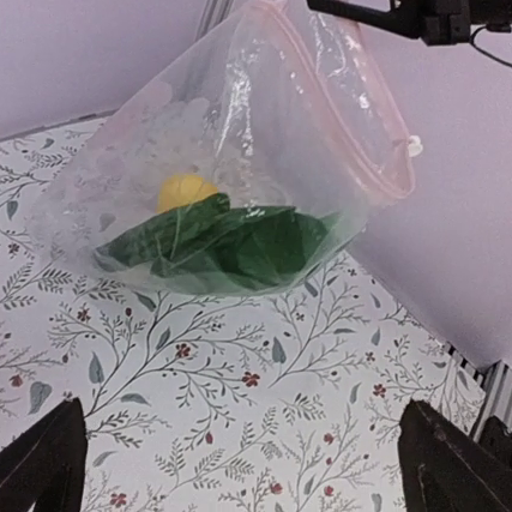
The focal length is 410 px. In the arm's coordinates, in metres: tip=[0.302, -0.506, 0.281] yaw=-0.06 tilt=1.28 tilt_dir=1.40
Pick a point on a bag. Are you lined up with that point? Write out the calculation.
Bag: pixel (252, 158)
Where the gripper would land, going straight down: (126, 509)
Error right in the picture ≈ 0.016 m
Error up in the picture ≈ 0.160 m
Picture right, in the arm's axes = (cos(yaw), sin(yaw)) = (cos(-0.06), sin(-0.06)) = (0.998, -0.060)
Picture up, in the arm's axes = (-sin(yaw), cos(yaw)) = (0.060, 0.998)
Move = error right × picture right + error up × picture up = 0.016 × (0.998, -0.060) + 0.160 × (0.060, 0.998) = (0.026, 0.159) m
New position = tip + move = (0.302, -0.506) + (0.026, 0.159) = (0.328, -0.347) m
Length of the move = √(0.026² + 0.159²) = 0.161 m
Lined up (within 0.02 m)? 0.161 ≥ 0.02, so no
